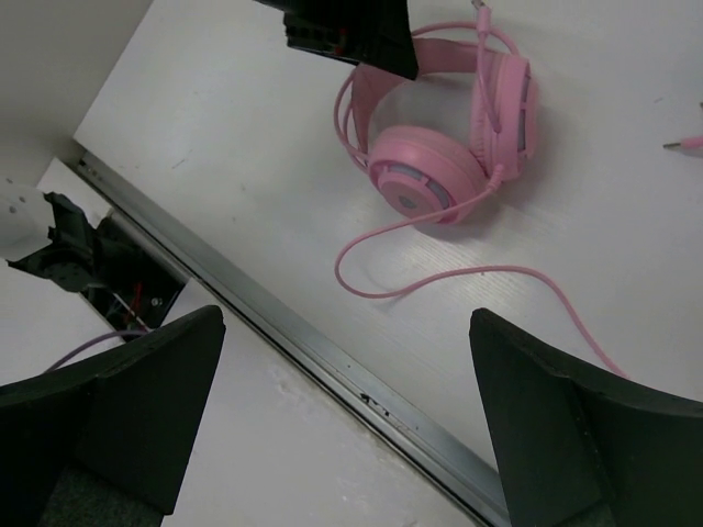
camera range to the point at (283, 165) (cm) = 51.8
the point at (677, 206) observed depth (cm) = 34.6
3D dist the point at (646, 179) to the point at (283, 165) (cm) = 37.2
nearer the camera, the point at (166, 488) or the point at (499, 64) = point at (166, 488)
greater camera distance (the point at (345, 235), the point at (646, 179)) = point at (345, 235)
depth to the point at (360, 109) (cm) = 45.1
